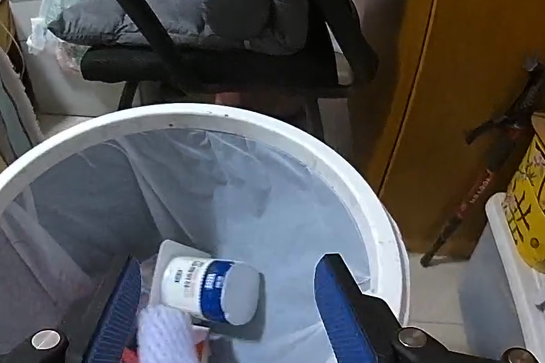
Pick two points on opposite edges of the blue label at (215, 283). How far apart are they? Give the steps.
True size ≈ 4.2 cm
Opposite edges: (211, 320), (218, 259)
Apparent size = √((218 - 211)² + (320 - 259)²) = 61 px
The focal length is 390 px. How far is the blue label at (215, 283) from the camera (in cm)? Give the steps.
Distance = focal length · true size / apparent size = 390 · 4.2 / 61 = 26.9 cm
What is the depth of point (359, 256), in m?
0.192
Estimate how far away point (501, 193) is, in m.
0.553
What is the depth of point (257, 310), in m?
0.269
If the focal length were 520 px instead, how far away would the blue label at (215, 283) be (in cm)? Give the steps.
Distance = focal length · true size / apparent size = 520 · 4.2 / 61 = 35.8 cm
